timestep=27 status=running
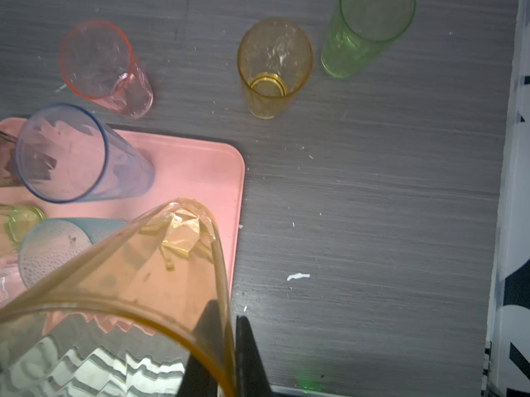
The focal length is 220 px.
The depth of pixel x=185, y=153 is 320 mm.
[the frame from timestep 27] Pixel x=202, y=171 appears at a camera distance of 322 mm.
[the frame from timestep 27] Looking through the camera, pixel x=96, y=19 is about 313 mm away.
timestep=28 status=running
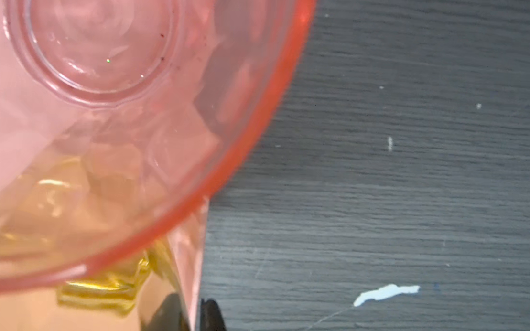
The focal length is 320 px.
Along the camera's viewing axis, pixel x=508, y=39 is 155 mm out.
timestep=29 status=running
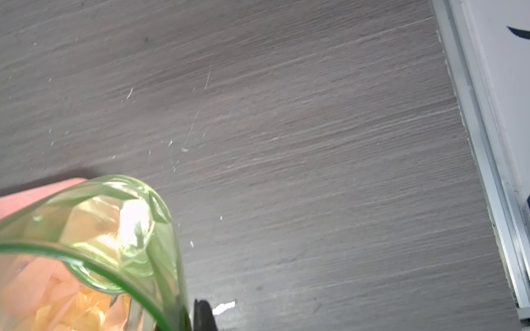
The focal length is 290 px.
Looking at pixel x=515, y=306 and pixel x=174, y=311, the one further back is pixel x=515, y=306.
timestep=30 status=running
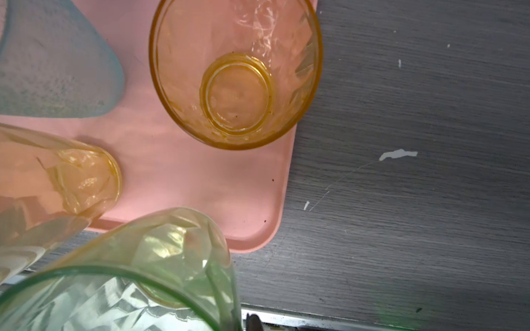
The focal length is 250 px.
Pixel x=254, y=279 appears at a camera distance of 217 mm.
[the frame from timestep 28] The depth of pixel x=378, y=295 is 177 mm.
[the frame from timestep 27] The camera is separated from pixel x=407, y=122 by 356 mm.
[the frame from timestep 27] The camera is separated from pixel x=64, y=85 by 306 mm.
